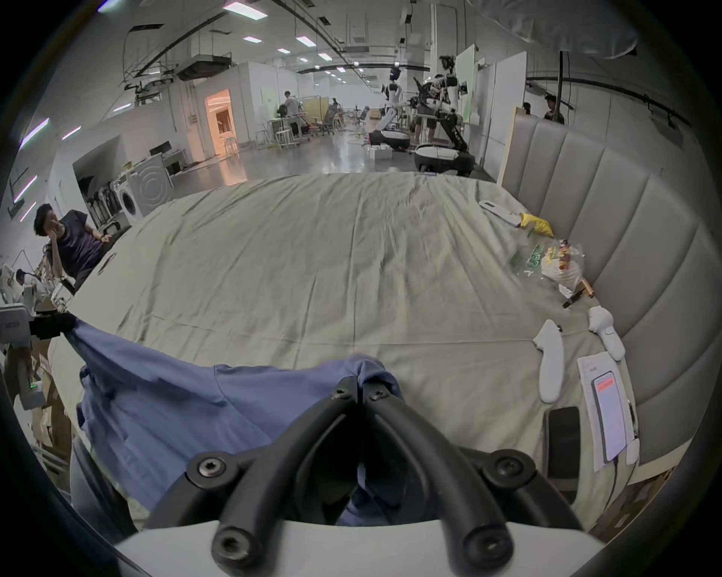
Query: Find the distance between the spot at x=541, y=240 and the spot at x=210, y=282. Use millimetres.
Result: Around 829 millimetres, point to point.
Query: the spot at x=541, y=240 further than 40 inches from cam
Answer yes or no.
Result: No.
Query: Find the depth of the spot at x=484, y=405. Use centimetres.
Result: 21.7 centimetres.
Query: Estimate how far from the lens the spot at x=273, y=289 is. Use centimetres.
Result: The depth is 35.9 centimetres.
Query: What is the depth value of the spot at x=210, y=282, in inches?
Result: 14.8 inches, roughly.
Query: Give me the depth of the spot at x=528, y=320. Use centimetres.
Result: That's 29.5 centimetres.
